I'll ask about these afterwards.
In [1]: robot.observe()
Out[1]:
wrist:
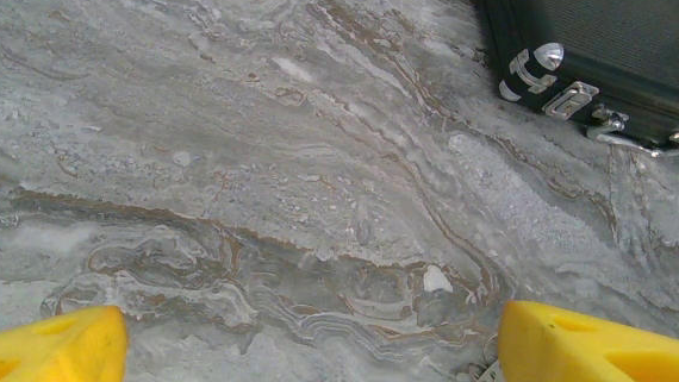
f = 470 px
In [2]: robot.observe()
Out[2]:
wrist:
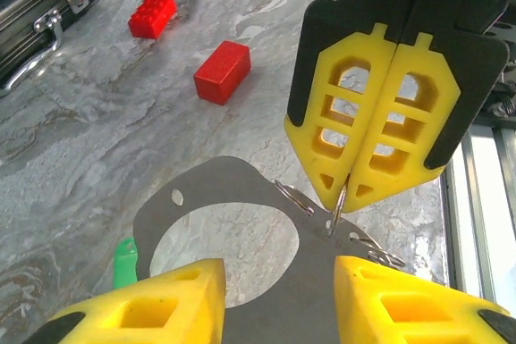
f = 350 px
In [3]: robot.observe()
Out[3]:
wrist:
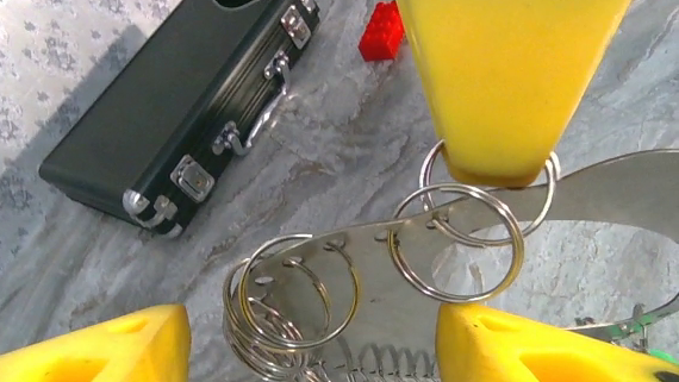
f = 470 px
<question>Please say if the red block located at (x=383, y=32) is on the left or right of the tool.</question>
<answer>right</answer>
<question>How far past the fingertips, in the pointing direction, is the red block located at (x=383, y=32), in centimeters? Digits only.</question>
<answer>37.5</answer>
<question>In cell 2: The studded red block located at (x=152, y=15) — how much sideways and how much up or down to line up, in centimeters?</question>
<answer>14.5 left, then 3.3 up</answer>
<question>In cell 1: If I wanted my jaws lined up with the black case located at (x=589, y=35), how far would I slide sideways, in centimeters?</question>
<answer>23.8 right</answer>
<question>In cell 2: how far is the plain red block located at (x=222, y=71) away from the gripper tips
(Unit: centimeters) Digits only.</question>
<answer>26.6</answer>
